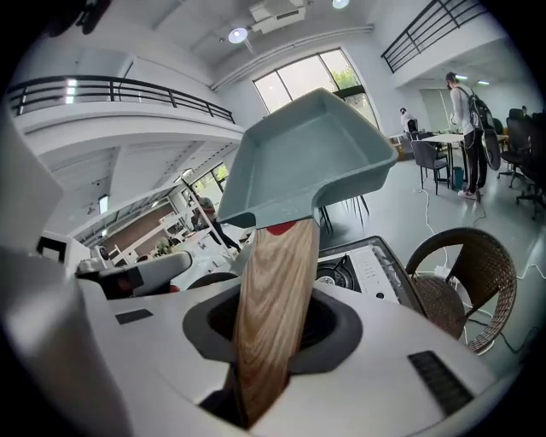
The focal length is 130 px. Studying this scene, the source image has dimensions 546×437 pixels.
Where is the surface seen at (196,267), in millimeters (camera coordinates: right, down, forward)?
(-1298, 876, 1866)

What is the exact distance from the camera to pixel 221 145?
4.17m

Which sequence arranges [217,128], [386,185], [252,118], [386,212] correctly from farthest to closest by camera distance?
[252,118] → [217,128] → [386,185] → [386,212]

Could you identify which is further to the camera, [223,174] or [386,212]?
[223,174]

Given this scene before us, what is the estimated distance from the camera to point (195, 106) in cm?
247.0

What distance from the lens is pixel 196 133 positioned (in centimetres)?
205.3

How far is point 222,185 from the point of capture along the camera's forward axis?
18.396 feet

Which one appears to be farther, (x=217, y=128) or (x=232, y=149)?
(x=232, y=149)

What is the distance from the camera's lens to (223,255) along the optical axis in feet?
7.64

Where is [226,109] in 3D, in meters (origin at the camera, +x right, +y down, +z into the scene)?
(-1.857, -4.022, 3.979)

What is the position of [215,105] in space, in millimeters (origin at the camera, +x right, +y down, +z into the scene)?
(-1871, -3433, 3129)

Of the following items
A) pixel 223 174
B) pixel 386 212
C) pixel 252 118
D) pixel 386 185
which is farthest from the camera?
pixel 223 174

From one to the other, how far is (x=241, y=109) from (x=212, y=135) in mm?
2507

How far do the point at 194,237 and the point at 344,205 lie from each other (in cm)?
265.4

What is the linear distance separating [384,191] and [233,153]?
5025 millimetres

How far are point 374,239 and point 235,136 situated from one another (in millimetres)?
4307

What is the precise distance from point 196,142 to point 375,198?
419.3 cm

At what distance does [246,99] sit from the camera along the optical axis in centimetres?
373.3

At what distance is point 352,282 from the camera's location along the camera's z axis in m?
0.35

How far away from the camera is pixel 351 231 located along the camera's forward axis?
1575mm

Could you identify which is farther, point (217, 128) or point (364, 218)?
point (217, 128)

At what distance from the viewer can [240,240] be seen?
3309 mm

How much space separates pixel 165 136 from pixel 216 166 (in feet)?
12.85
